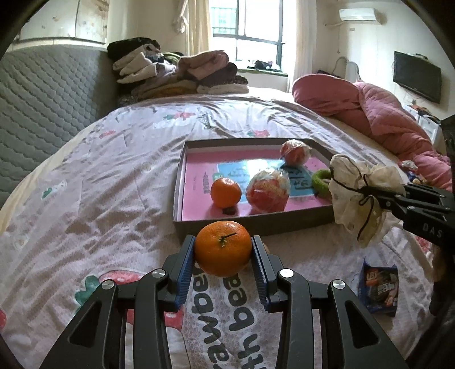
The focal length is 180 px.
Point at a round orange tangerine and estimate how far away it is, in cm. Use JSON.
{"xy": [223, 248], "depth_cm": 10.1}
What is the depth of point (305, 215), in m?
0.189
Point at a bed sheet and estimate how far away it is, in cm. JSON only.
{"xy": [85, 198], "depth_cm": 23.2}
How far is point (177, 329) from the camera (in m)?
0.112
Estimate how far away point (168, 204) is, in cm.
24.1
